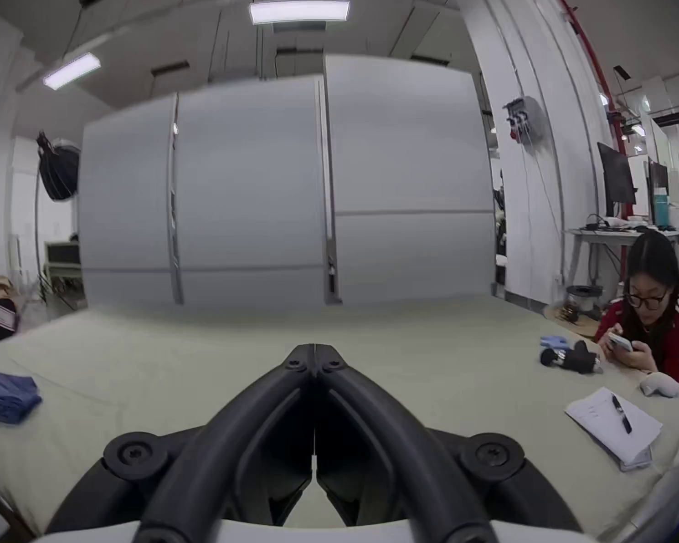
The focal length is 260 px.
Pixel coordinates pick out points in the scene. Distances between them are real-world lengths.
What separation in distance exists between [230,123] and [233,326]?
1257 mm

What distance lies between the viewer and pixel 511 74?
5.523ft

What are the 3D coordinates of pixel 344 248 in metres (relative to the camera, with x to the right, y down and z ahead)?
(0.030, -0.141, 1.566)

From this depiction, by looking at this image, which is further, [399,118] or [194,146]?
[399,118]

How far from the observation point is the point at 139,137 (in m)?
1.265

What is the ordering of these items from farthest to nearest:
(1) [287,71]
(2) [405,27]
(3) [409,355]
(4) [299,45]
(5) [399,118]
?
(1) [287,71]
(4) [299,45]
(2) [405,27]
(5) [399,118]
(3) [409,355]

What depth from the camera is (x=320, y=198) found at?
152.4 cm

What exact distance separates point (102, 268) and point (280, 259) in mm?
1362

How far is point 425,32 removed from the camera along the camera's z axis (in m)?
3.529

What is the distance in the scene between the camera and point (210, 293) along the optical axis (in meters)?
1.503

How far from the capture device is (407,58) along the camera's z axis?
15.071 feet

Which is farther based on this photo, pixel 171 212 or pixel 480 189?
pixel 480 189

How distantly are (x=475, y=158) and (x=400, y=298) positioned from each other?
1167 mm

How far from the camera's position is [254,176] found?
1.448m

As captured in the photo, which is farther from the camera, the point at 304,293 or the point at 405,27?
the point at 405,27

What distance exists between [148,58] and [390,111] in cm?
682.9

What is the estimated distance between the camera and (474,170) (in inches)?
64.80

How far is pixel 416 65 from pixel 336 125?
2.860ft

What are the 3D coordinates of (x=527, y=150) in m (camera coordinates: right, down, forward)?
(1.770, -1.035, 1.819)

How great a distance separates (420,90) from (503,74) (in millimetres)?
1327

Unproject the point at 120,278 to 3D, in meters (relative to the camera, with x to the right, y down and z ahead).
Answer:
(-1.517, 0.093, 1.388)

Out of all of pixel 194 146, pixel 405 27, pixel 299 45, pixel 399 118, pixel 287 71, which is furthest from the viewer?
pixel 287 71

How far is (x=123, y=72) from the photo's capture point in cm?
374.4
